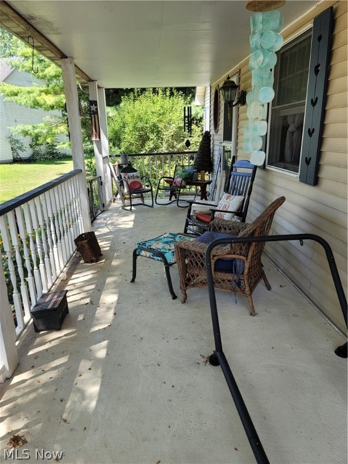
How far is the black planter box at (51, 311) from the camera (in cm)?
233.6
